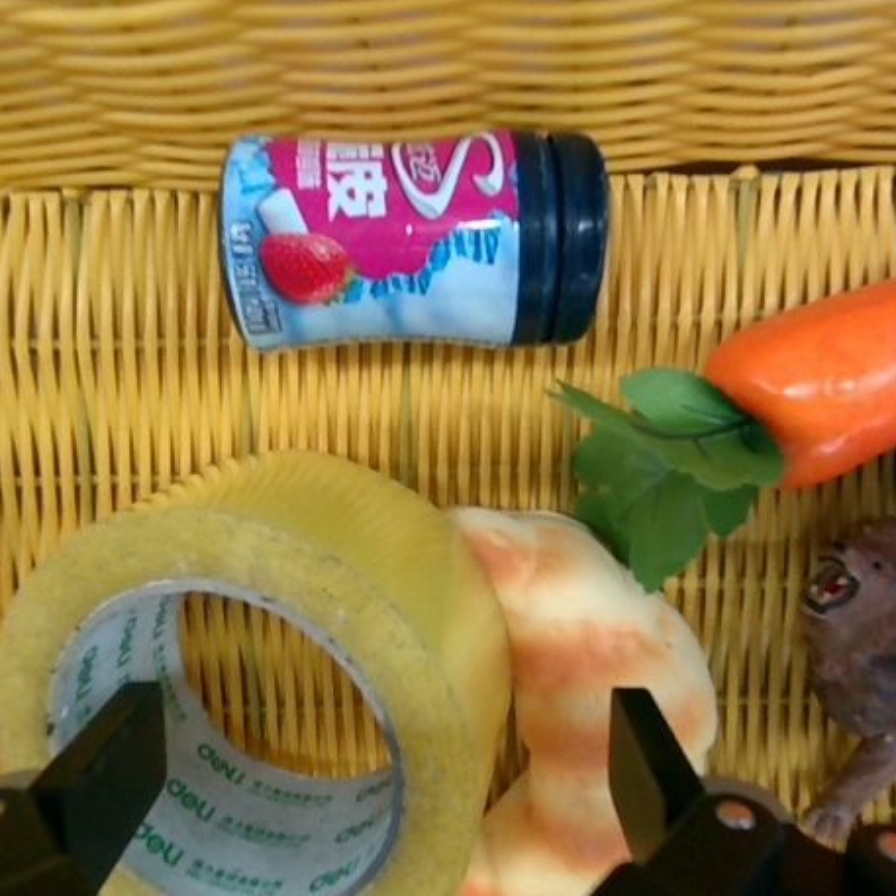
What sign is the tape's horizontal offset from centre if rightward counts as positive, negative or positive?
Answer:
negative
To hold on to the tape with a single half-width crop, which side should I cut away, left or right?
Answer:
right
